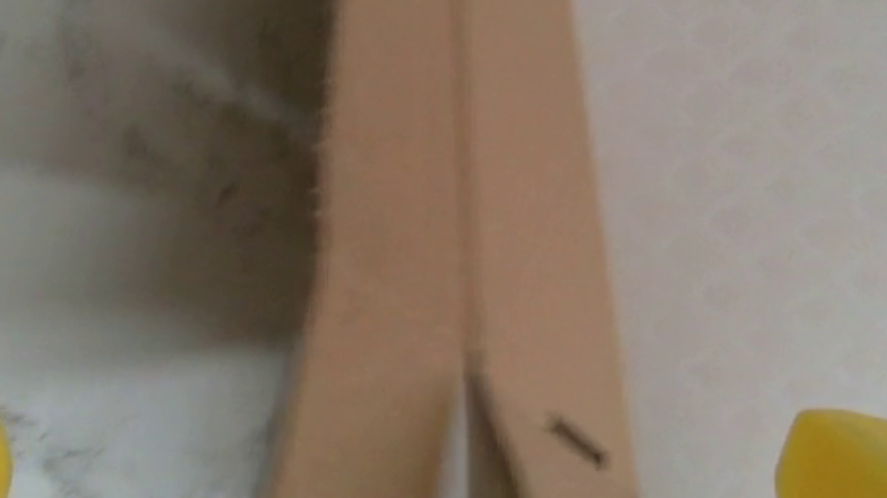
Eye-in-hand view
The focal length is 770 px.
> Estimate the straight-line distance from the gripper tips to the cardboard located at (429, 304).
5.7cm
